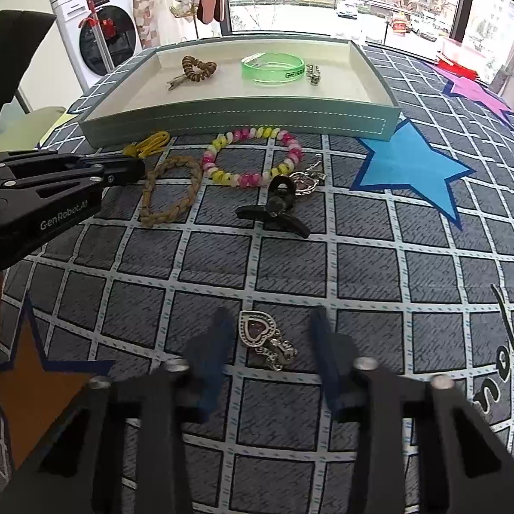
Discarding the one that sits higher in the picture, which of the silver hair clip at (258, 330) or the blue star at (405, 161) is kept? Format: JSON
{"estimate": "the silver hair clip"}
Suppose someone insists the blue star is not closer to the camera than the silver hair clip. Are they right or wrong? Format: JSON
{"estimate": "right"}
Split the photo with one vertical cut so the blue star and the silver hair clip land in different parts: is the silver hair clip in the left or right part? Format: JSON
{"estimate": "left"}
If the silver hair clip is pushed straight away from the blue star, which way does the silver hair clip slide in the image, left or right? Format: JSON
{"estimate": "left"}
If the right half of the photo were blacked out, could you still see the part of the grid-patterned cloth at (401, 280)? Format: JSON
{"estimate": "no"}
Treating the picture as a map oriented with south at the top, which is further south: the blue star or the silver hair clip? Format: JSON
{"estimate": "the blue star"}
